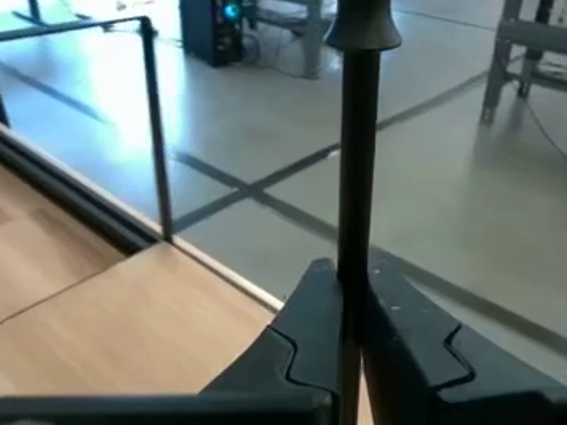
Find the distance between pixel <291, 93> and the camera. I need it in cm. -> It's roughly 310.0 cm from the lens.
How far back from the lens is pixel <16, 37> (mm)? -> The depth is 216 mm.
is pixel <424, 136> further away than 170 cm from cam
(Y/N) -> Y
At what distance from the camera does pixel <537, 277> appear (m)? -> Pixel <537, 277> sits about 1.686 m away.
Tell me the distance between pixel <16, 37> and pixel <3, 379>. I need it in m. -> It's about 0.147 m.
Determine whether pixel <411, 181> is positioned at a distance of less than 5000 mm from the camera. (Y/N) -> Y
